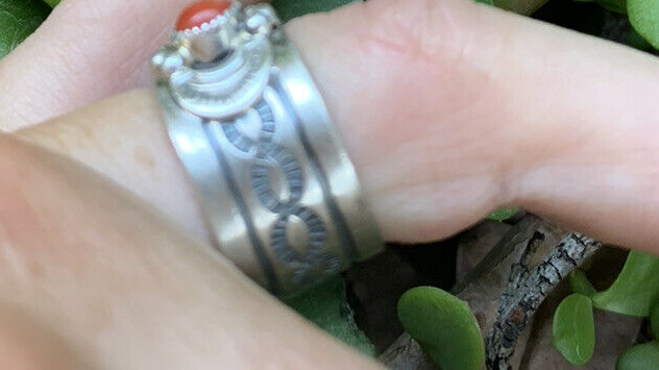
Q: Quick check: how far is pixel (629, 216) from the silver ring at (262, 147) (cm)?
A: 3.2 centimeters.
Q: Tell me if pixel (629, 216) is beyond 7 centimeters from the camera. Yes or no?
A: Yes.
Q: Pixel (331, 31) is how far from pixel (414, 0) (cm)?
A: 0.8 centimeters.
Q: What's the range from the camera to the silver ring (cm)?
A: 12.9 centimeters.
